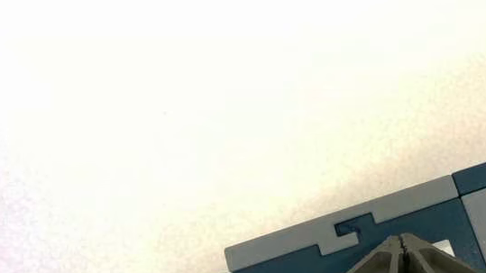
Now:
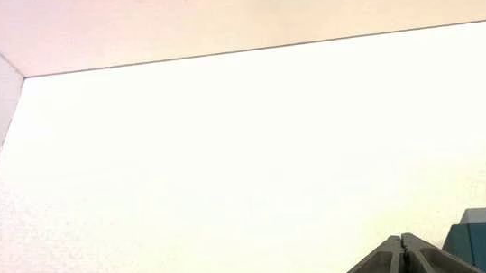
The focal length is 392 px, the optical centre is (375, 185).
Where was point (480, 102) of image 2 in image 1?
[291, 14]
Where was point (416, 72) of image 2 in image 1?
out of view
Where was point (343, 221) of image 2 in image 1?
[126, 249]
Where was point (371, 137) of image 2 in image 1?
[143, 110]
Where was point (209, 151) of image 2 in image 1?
out of view
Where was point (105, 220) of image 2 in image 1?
out of view
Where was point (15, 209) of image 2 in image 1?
out of view
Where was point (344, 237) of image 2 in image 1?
[133, 272]
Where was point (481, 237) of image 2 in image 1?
out of view
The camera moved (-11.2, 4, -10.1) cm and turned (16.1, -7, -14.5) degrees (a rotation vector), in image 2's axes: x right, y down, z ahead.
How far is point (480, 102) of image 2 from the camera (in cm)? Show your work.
Same point in image 1: (291, 14)
Lens distortion: small
Corrected for the turn = (291, 14) rotated by (-16.1, 7, 14.5) degrees = (372, 126)
Disparity in x = 372 - 480 = -108 px
Pixels from centre = 372 - 375 = -3 px
Depth = (focal length * move right - pixels from centre * move ahead) / disparity = (392 * (-11.2) - (-3) * (-10.1)) / (-108) = (-4390.4 - 30.3) / (-108) = -4420.7 / (-108) = 40.9 cm
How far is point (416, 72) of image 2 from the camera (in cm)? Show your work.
Same point in image 1: out of view, so can't triangulate
Estimated depth: about 43.1 cm
